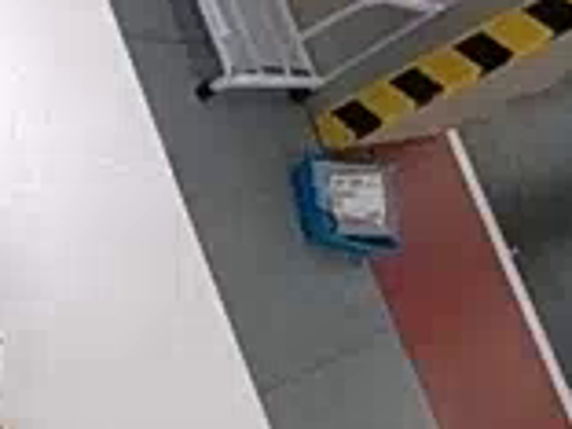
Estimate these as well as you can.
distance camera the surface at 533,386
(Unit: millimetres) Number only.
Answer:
2745
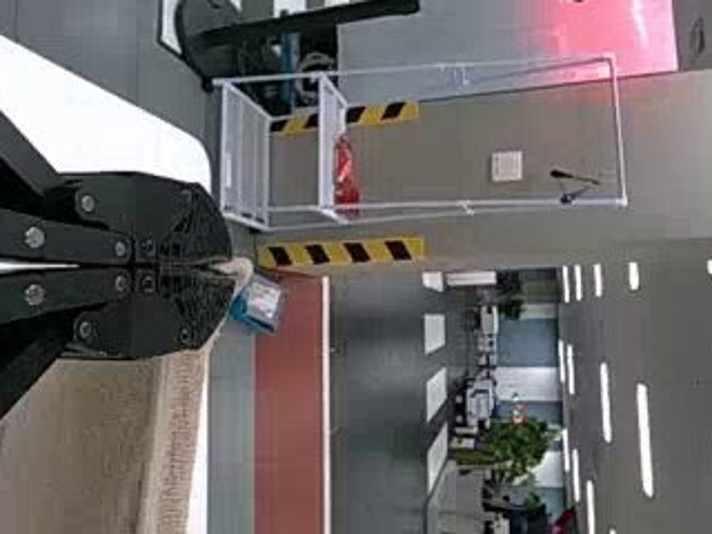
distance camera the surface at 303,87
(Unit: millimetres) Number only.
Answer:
2344
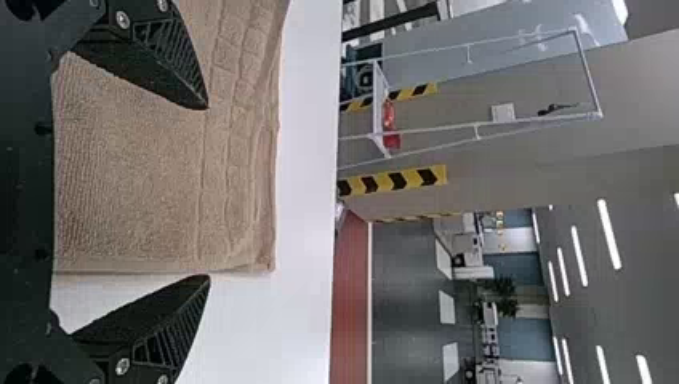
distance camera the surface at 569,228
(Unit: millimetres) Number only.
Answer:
7896
